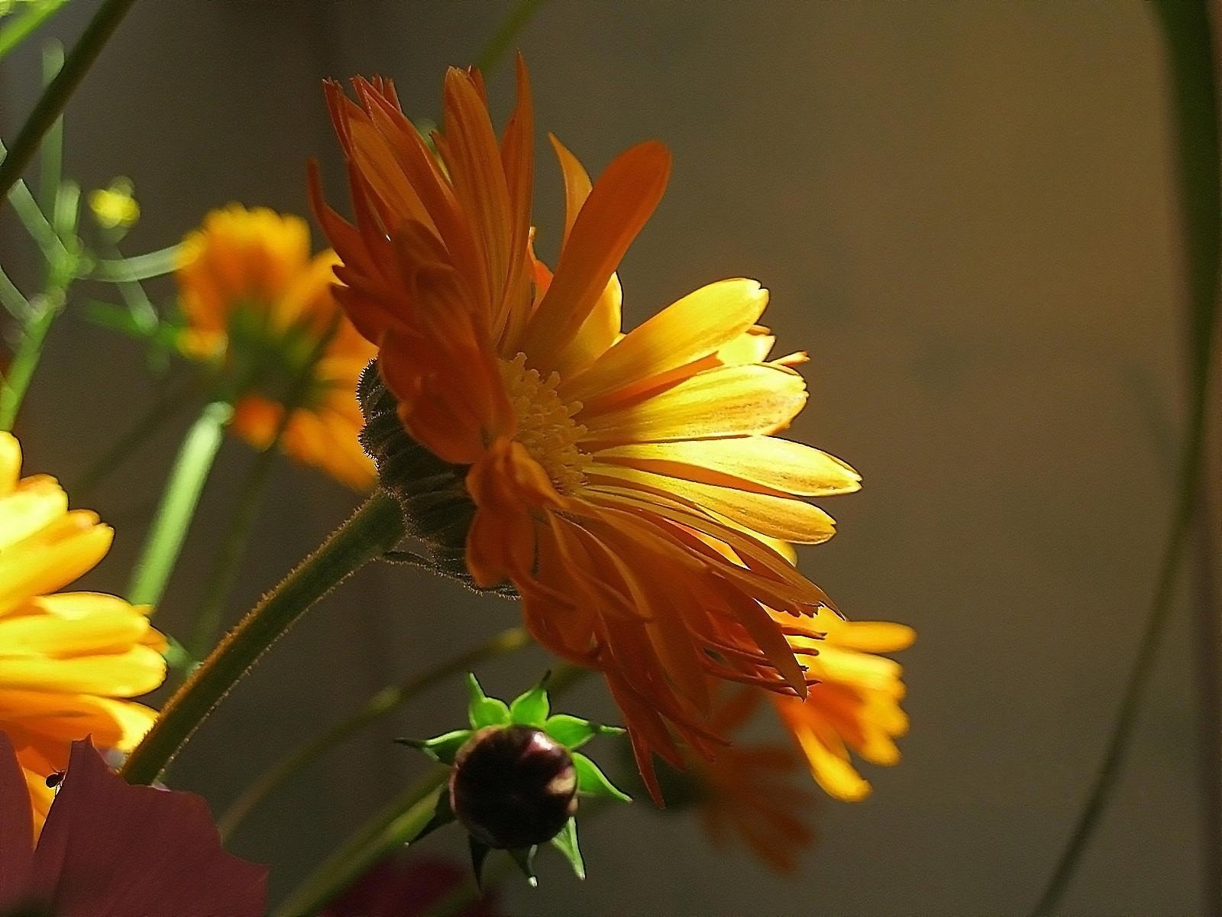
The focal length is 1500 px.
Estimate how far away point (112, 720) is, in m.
0.116
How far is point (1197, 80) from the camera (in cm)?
9.0
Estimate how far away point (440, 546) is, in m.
0.113
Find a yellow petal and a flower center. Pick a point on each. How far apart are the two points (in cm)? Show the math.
Yellow petal: pixel (745, 464), depth ≈ 12.8 cm
Flower center: pixel (547, 423), depth ≈ 14.3 cm
Gap in the image plane ≈ 1.8 cm
Depth gap = 14.3 − 12.8 = 1.5 cm
Total distance = √(gap in the image plane² + depth gap²) = √(1.8² + 1.5²) = 2.3 cm
